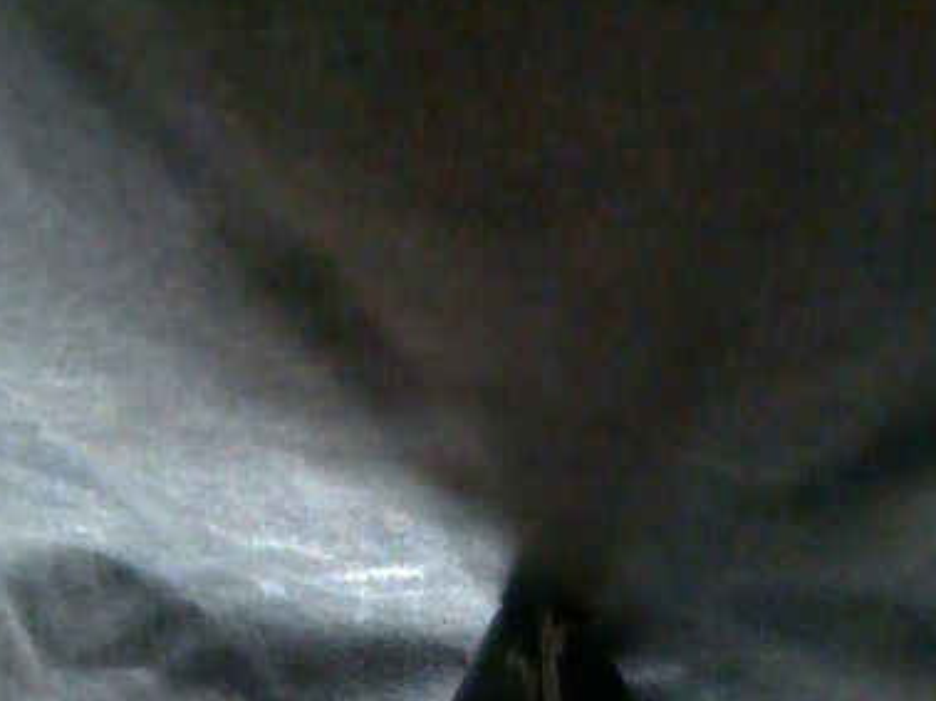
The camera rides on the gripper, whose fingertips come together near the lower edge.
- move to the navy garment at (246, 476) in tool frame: left: 35mm, up: 18mm, forward: 13mm
